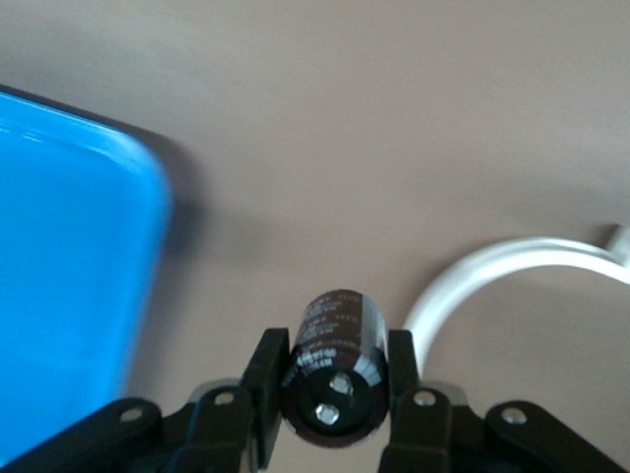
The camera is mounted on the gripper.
- What is the distance between the camera and the capacitor at (336, 375)?
- 12.9 cm
- Figure out the length of the capacitor at (336, 375).
- 4.5 cm
- Is the capacitor at (336, 375)'s width under 5 cm?
- Yes
